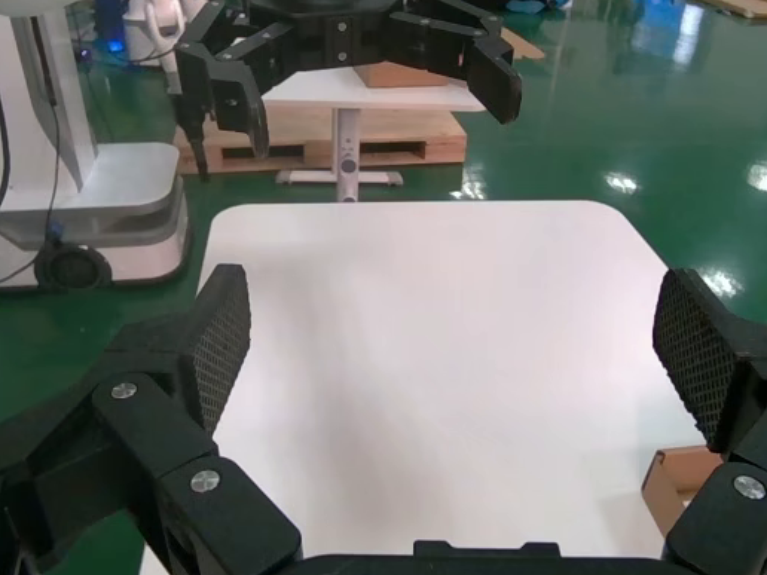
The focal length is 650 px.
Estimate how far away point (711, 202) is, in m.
2.585
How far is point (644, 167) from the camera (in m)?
2.851
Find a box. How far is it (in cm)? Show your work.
Location: (683, 467)
Edge pixels: (650, 508), (696, 447)
Apparent span = sqrt((696 - 650)**2 + (508 - 447)**2) = 76 px
True span ~ 6.3 cm
Depth = focal length * true span / apparent span = 650 * 6.3 / 76 = 53.9 cm
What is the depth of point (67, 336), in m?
1.766
